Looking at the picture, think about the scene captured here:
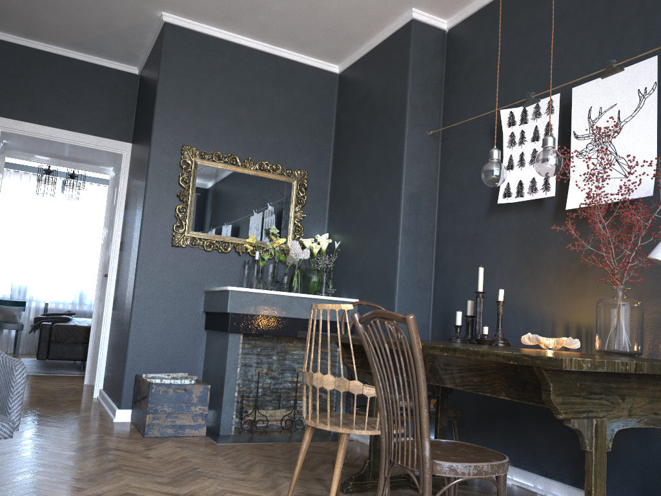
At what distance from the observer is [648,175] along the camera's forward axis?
2.51m

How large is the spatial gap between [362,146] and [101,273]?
3157mm

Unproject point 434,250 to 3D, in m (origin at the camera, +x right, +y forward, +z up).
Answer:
(0.72, 3.97, 0.04)

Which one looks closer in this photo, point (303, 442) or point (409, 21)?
point (303, 442)

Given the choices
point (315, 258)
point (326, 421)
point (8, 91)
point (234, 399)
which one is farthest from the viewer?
point (8, 91)

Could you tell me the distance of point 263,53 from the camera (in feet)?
15.4

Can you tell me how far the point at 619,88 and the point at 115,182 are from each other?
491 centimetres

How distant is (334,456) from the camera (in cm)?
339

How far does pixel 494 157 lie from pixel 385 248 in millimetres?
1531

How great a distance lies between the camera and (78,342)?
661 centimetres

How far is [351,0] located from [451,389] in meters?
2.69

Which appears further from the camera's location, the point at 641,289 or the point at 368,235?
the point at 368,235

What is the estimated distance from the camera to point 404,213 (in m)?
3.87

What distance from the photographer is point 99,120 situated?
202 inches

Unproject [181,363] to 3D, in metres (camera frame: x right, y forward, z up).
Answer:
(-1.09, 4.20, -0.78)

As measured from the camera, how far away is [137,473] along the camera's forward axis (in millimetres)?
2710

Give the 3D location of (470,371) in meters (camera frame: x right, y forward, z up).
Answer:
(0.50, 2.06, -0.41)

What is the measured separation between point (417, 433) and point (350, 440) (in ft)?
7.77

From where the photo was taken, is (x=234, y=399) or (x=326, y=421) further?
(x=234, y=399)

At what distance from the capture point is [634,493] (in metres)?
2.50

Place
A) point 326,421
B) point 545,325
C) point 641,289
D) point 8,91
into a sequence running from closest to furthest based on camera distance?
1. point 326,421
2. point 641,289
3. point 545,325
4. point 8,91

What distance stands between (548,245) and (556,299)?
30 centimetres

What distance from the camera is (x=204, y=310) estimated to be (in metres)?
4.28
